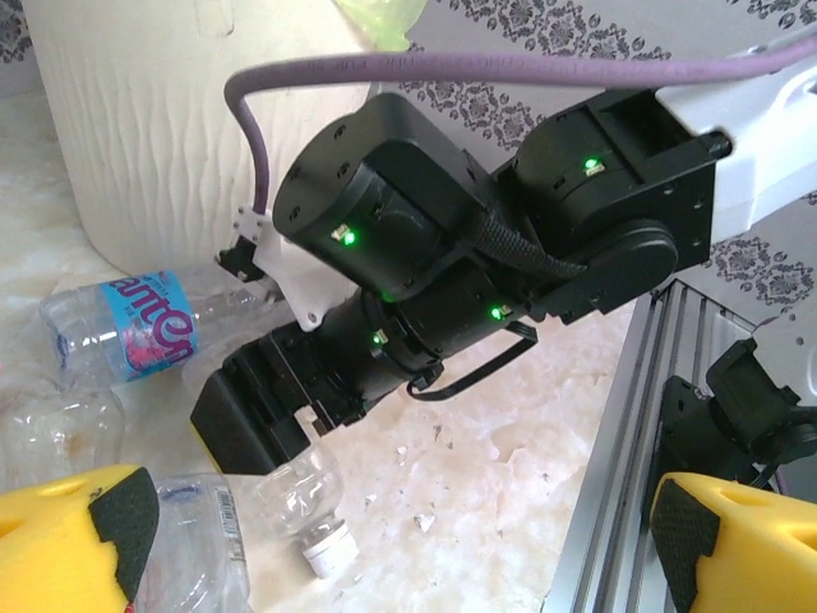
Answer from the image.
L/R of the white-capped bottle at <313, 543> w.r.t. gripper - Left
the white-capped bottle at <313, 543> along-axis distance ahead of gripper - 150 mm
EE-frame vertical error the white-capped bottle at <313, 543> - 199 mm down
